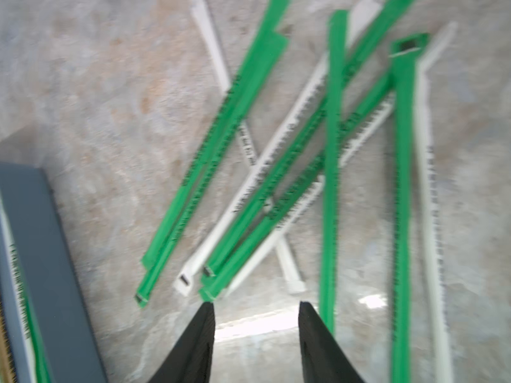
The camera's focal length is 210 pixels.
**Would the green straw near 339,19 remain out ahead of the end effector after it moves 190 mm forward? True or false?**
false

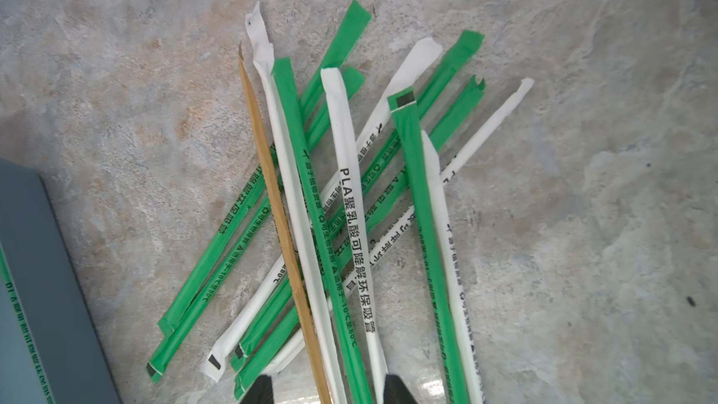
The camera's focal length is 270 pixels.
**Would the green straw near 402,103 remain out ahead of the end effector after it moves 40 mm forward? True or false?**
true

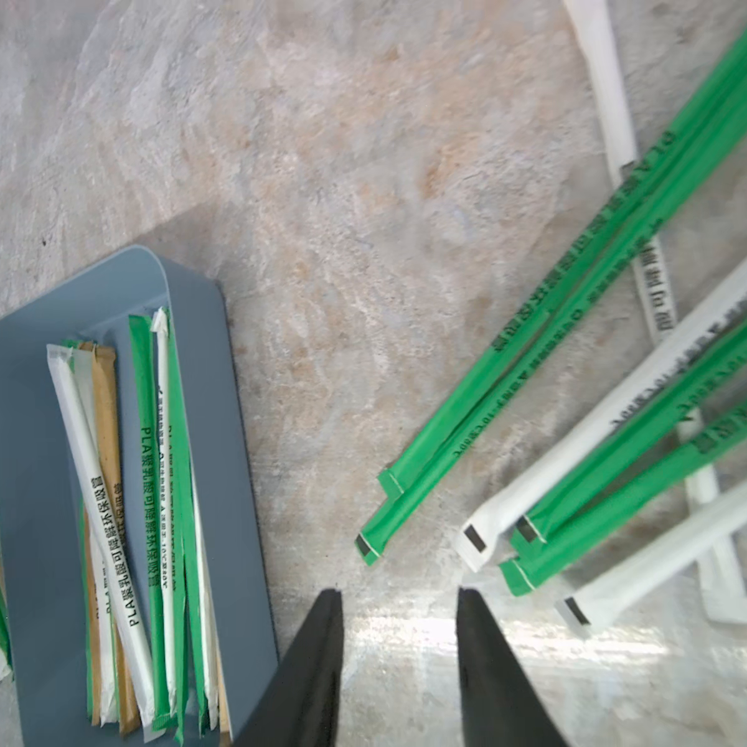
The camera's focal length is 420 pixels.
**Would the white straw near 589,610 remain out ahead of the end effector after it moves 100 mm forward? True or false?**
false

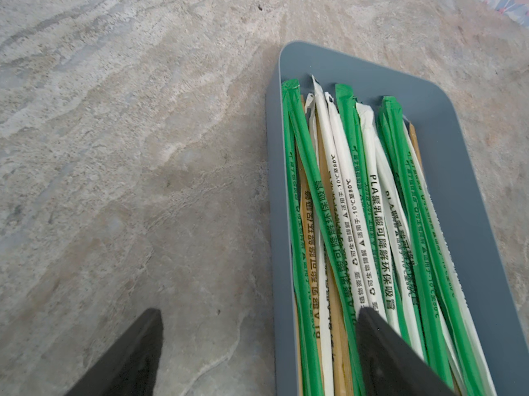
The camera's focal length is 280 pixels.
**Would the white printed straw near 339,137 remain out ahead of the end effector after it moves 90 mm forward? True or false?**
true

